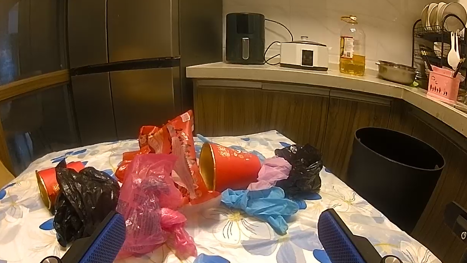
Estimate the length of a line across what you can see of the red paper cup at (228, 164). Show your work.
Real span: about 6.7 cm
Endpoints: (222, 191), (233, 149)
Span in the image = sqrt((233 - 222)^2 + (191 - 149)^2) = 43 px
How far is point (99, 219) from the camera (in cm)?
24.8
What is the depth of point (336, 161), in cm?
98.1
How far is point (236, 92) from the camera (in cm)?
100.9
